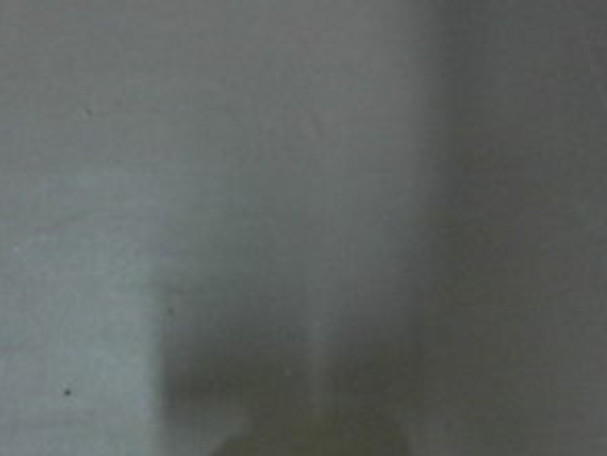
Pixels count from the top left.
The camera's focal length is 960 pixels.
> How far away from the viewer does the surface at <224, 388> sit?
21.5 centimetres.
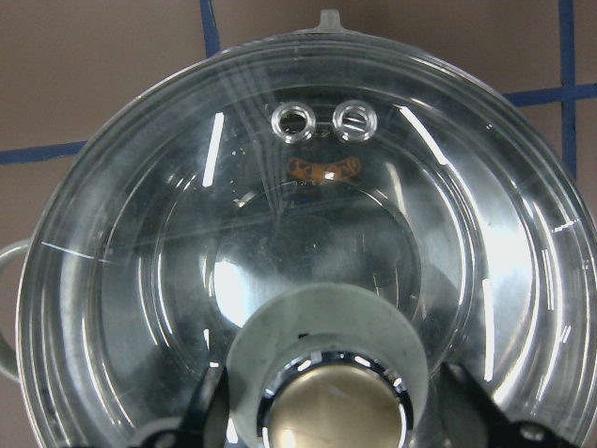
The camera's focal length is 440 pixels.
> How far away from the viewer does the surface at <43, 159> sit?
30.5 centimetres.
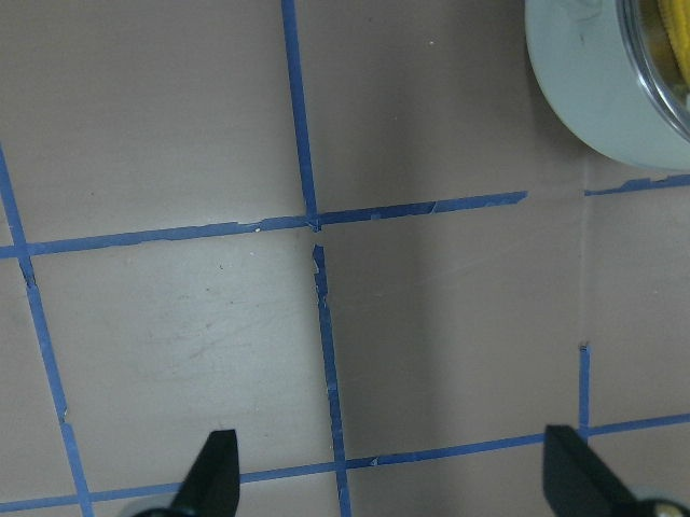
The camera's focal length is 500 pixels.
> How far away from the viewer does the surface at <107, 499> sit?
46.7 centimetres.
